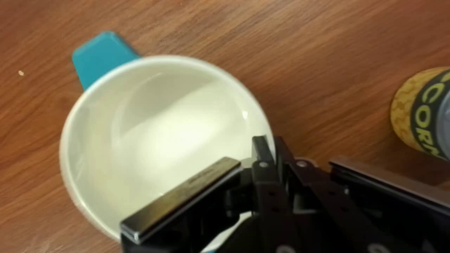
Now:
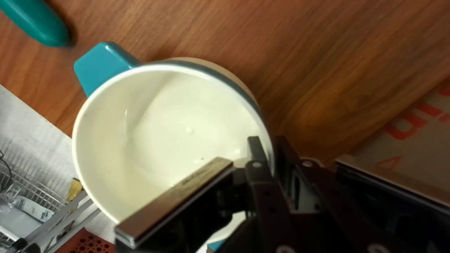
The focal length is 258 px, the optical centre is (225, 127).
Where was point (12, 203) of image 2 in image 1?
out of view
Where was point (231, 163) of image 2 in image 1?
moved
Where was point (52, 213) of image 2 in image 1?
out of view
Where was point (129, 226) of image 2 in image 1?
on the gripper
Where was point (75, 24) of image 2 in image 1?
out of view
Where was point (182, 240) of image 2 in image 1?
on the gripper
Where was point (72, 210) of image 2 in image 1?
out of view
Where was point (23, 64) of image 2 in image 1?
out of view
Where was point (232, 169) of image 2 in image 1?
on the gripper
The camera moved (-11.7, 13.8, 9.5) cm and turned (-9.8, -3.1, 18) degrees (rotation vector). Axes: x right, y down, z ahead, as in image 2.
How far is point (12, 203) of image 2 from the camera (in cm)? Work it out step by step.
Match in image 1: out of view, so can't triangulate
Depth ≈ 112.8 cm
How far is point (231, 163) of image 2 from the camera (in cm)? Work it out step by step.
Match in image 1: it moved, so can't triangulate
Depth ≈ 12.4 cm
